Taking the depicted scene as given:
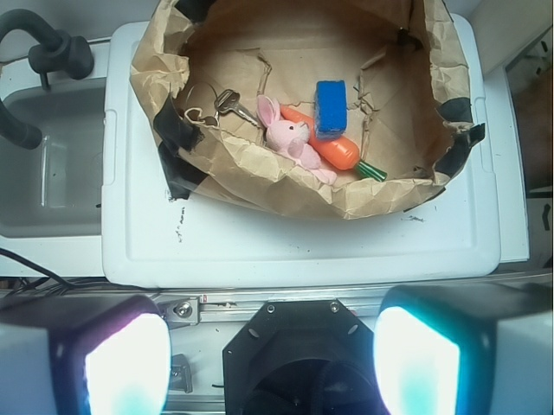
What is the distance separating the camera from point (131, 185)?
29.3cm

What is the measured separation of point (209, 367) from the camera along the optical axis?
0.907ft

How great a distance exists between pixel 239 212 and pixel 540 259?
32.6 cm

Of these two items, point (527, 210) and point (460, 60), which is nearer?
point (460, 60)

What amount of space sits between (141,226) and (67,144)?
0.135 metres

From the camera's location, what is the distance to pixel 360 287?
0.917ft

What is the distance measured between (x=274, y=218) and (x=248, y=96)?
0.430 ft

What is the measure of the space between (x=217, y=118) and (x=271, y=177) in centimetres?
14.3

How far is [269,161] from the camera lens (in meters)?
0.188

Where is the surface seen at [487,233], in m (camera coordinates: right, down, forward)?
(0.231, 0.022, 0.279)

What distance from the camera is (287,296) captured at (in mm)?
279

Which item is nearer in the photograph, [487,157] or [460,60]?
[460,60]

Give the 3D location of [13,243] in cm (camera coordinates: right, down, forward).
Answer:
(-27.8, 3.5, 29.6)

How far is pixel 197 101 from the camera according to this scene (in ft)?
0.975

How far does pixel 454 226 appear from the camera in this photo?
11.08 inches

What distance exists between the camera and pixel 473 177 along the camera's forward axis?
28.4 centimetres

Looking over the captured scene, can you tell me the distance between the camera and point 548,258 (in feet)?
0.904

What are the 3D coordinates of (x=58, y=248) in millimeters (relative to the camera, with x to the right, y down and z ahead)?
(-219, 40, 294)

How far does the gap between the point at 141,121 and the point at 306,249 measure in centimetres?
21.8

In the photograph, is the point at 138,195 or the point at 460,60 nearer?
the point at 460,60

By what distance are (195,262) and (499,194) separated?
0.325 metres
